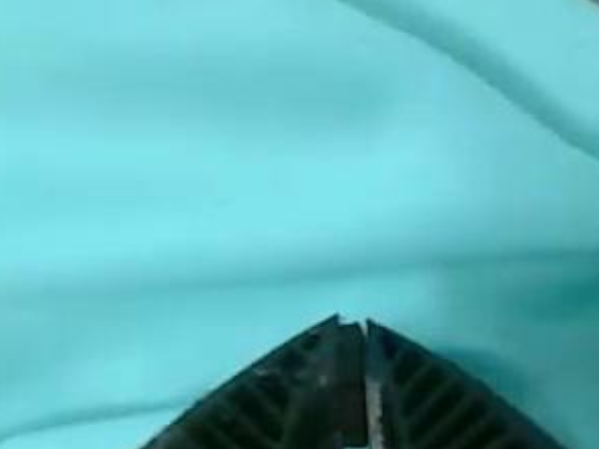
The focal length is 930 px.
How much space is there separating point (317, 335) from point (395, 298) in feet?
0.066

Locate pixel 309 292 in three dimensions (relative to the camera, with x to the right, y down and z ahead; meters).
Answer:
(0.002, 0.011, 0.146)

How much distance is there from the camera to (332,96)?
131mm

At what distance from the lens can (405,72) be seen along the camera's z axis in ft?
0.421

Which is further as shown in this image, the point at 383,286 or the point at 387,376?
the point at 383,286

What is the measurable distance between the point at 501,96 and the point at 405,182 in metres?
0.018

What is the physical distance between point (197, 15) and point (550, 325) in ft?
0.231

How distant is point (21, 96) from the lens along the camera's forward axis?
0.138 m

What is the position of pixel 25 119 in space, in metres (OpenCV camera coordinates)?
(-0.039, -0.015, 0.139)

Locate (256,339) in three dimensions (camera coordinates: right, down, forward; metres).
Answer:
(-0.007, 0.019, 0.151)

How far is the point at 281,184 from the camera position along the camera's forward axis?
0.446 feet

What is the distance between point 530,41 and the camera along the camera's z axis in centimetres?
12.8

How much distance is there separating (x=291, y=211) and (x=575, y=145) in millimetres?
42

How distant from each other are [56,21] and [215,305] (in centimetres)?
4.8

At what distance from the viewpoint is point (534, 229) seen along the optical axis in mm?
133

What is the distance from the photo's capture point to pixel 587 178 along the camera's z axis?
5.08 inches

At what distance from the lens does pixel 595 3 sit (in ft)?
0.413

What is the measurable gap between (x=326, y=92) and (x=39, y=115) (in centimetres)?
4.2

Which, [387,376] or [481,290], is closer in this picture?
[387,376]

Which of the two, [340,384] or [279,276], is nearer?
[340,384]

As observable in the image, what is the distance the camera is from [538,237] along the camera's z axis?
0.133 meters
